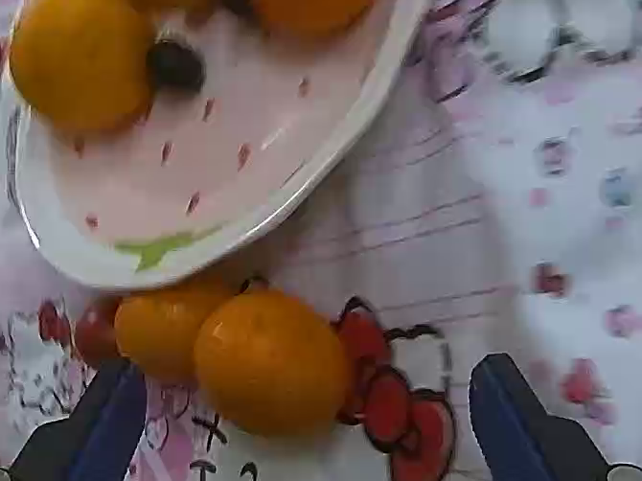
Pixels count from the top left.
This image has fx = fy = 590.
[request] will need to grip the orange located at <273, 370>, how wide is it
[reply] Best guess: 4.3 centimeters.
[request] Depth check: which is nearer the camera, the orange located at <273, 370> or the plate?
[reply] The orange is the nearer one.
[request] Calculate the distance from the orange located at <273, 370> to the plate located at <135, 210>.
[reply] roughly 10.1 centimeters
